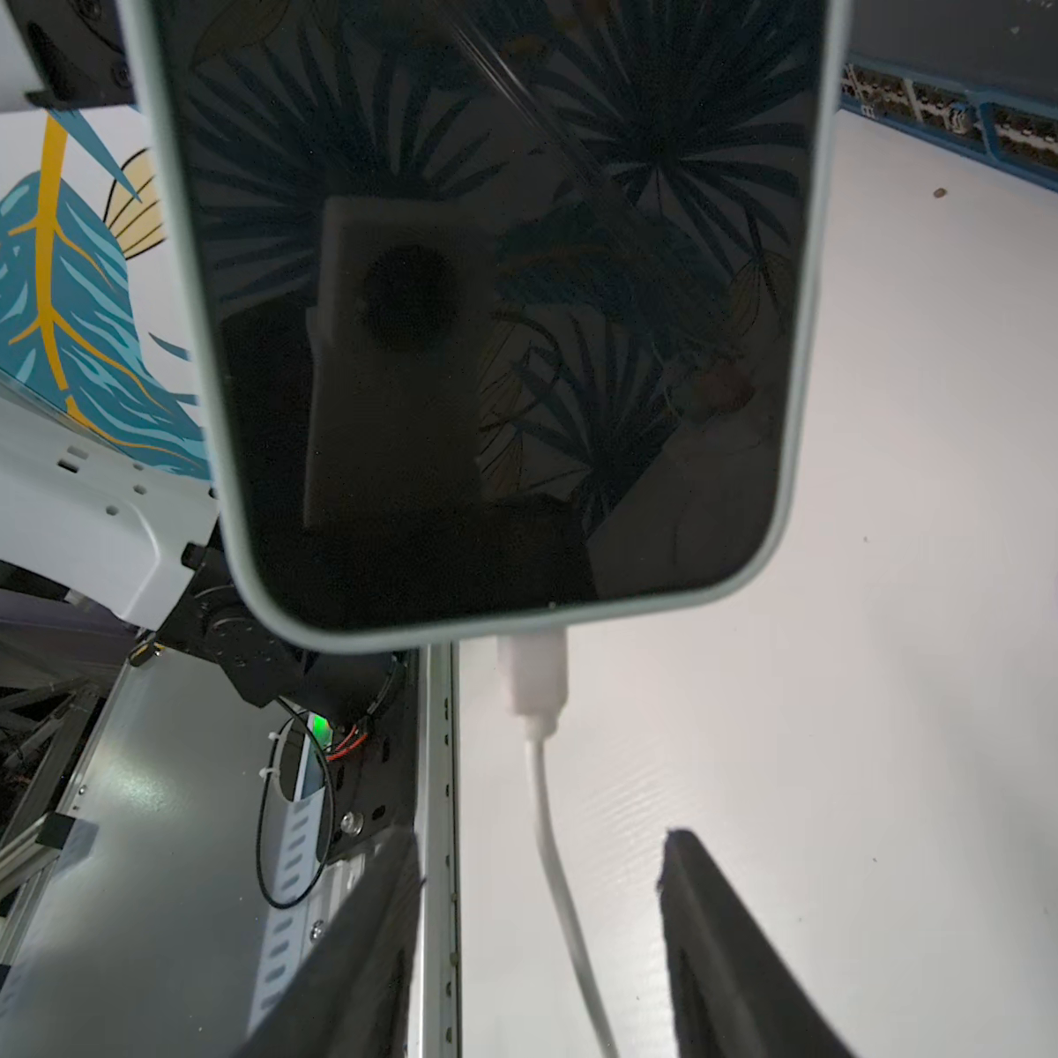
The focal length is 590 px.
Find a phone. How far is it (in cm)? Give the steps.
Position in the image: (489, 207)
Opposite edges: (195, 326), (813, 326)
Span in pixels = 813 - 195 = 618 px
Physical span ≈ 7.3 cm
Distance from the camera = focal length · physical span / span in pixels = 590 · 7.3 / 618 = 7.0 cm
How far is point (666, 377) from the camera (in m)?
0.075
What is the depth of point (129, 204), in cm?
49.3
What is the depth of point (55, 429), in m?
0.281
